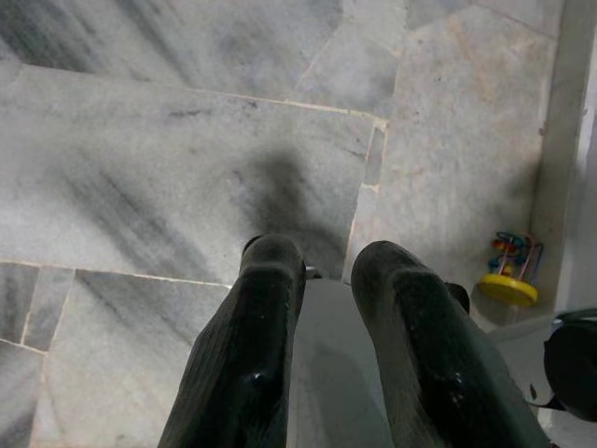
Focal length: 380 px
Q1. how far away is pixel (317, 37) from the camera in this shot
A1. Maybe 645 millimeters.

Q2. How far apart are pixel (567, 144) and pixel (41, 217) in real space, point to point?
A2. That's roughly 861 millimeters.

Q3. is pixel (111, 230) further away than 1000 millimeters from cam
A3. No.

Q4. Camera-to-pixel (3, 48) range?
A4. It's roughly 599 millimeters from the lens.

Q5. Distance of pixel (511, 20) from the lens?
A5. About 689 millimeters.

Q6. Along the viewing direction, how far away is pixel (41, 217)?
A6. I'd estimate 593 millimeters.

